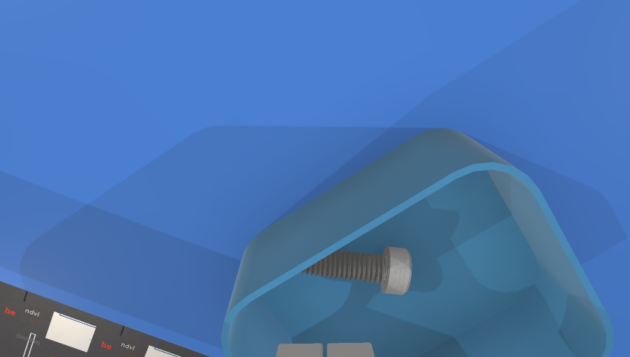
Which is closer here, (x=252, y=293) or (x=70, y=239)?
(x=252, y=293)

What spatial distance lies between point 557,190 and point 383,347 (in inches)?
5.24

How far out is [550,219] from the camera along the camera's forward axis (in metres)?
0.20

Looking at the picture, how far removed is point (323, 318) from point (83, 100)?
17.6 centimetres

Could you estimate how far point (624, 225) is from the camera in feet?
0.92

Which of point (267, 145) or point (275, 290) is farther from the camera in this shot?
point (275, 290)

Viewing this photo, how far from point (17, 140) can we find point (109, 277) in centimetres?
8.8

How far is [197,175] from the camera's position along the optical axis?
268 mm

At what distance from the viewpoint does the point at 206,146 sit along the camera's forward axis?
263mm

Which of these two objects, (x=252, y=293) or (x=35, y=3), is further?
(x=35, y=3)

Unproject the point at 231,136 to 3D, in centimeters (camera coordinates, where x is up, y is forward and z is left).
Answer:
(2.2, 26.2, 4.4)

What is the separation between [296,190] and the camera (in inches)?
10.67

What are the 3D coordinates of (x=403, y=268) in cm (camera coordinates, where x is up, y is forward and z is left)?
(-4.6, 25.7, -4.5)

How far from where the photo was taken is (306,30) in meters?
0.25

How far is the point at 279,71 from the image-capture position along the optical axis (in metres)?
0.25

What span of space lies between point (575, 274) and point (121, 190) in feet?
0.74

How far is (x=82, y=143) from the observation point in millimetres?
262
